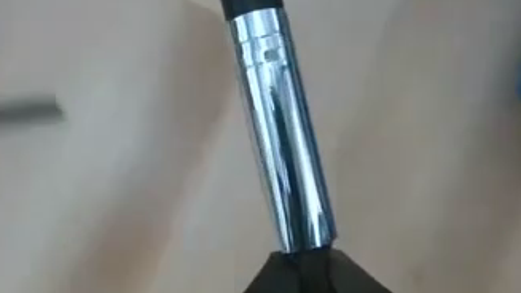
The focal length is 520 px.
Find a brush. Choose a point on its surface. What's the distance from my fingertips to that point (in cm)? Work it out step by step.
Where the fingertips would meet: pixel (310, 275), depth ≈ 11.0 cm
Brush: pixel (268, 132), depth ≈ 9.5 cm
Ahead = object depth - fingertip depth = 9.5 - 11.0 = -1.5 cm
Right of the fingertips ≈ -0.9 cm
Down from the fingertips ≈ -2.9 cm
Straight-line distance = √(ahead² + right² + down²) = √((-1.5)² + (-0.9)² + (-2.9)²) = 3.4 cm
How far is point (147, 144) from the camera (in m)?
0.194
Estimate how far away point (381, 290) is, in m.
0.086
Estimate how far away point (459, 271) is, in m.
0.203
